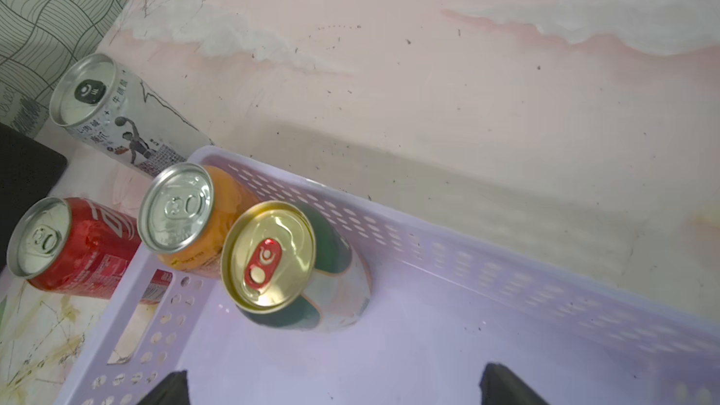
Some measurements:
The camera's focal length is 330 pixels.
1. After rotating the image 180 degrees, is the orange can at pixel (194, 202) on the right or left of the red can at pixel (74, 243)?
left
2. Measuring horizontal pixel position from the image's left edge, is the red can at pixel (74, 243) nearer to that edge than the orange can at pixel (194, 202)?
yes
